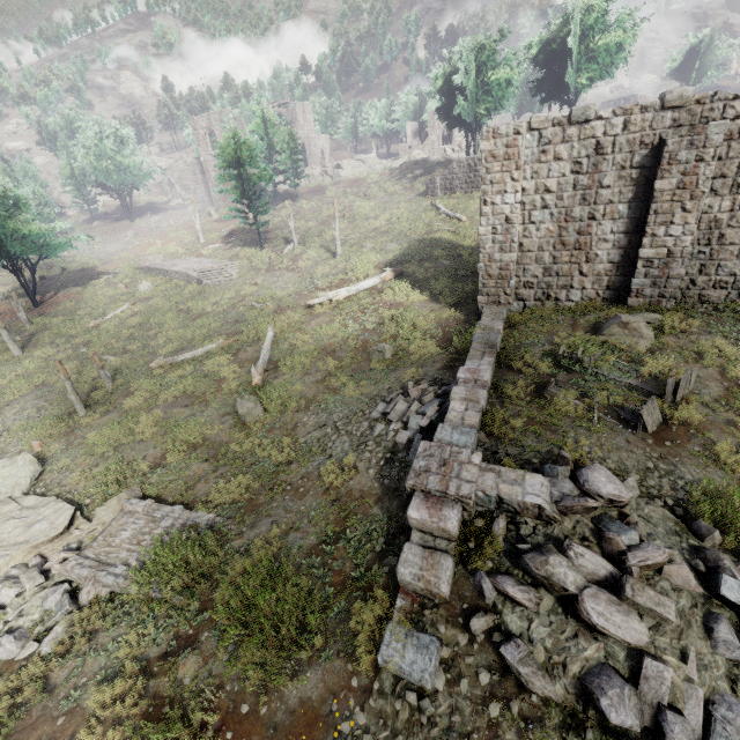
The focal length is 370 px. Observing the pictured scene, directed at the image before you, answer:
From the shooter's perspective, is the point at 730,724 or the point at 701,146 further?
the point at 701,146

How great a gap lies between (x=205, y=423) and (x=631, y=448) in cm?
1223

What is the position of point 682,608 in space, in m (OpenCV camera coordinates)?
(4.45, 3.40, 5.26)

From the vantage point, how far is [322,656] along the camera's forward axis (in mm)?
5996

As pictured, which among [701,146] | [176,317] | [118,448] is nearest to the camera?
[701,146]

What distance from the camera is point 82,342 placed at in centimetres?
2342

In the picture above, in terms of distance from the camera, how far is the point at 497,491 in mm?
6758

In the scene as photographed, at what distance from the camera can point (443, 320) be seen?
16.0 meters

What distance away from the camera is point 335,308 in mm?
18406

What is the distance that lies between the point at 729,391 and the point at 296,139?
4612 cm

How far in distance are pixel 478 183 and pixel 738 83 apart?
5411cm

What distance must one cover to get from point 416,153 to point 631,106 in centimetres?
5319

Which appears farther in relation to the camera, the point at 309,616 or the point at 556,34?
the point at 556,34

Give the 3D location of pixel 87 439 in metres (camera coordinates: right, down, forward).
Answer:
(-10.03, 2.48, 13.13)

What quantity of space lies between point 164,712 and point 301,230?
3521 centimetres

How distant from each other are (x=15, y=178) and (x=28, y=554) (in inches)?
3210

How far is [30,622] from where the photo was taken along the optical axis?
764 cm

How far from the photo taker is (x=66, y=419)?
15172 millimetres

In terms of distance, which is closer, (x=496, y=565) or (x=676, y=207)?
(x=496, y=565)

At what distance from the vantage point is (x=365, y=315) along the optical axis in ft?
57.5

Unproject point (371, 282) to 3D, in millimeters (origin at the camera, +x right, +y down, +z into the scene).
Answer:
(91, -4575, 19391)

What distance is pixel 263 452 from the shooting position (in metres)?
10.9

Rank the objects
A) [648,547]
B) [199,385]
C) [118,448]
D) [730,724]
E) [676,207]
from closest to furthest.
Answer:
[730,724], [648,547], [676,207], [118,448], [199,385]
